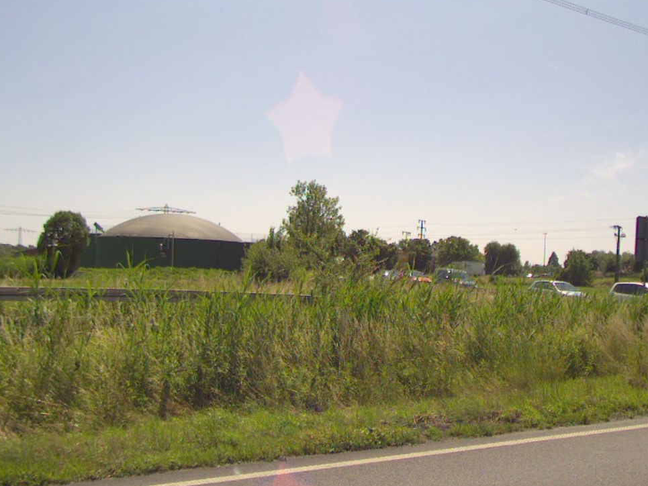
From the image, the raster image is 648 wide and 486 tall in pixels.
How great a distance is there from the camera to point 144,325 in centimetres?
855

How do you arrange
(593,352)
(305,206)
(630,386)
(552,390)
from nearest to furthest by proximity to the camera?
(552,390)
(630,386)
(593,352)
(305,206)

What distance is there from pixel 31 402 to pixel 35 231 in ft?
246

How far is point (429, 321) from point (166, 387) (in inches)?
187

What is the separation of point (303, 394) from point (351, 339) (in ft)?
5.60

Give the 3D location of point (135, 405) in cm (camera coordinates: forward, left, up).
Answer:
(777, 226, -186)

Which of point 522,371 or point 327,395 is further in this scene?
point 522,371

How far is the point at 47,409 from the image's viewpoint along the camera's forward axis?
716cm

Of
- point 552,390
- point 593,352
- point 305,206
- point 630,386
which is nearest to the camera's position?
point 552,390

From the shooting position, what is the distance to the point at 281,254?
48107 mm

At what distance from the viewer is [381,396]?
901 cm

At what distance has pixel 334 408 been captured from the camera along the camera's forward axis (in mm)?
7801

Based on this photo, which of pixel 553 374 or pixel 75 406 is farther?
pixel 553 374

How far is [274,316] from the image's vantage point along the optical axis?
394 inches

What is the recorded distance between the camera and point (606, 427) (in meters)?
7.46

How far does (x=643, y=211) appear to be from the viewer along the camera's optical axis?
2503 centimetres

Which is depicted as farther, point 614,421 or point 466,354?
point 466,354

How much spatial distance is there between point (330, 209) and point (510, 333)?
63.7 metres

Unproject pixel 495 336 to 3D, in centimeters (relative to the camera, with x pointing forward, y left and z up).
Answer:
(1175, -308, -161)

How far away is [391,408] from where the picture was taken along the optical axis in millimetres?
7769

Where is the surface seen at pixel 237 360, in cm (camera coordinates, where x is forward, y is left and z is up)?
(897, 119, -154)

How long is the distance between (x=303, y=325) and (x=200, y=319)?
1.79m

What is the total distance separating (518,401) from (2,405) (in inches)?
236
